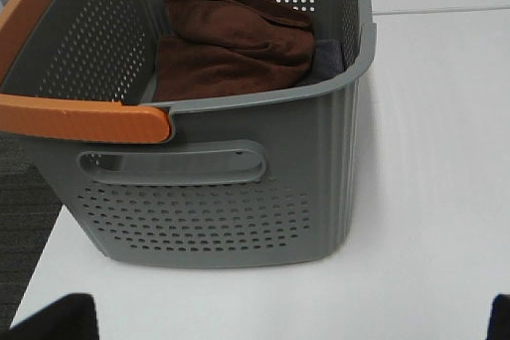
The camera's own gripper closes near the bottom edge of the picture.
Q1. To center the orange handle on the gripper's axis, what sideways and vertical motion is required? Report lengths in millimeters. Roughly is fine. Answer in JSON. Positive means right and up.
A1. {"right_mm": -142, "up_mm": 24}

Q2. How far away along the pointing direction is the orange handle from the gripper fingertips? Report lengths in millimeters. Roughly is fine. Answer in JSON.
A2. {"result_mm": 182}

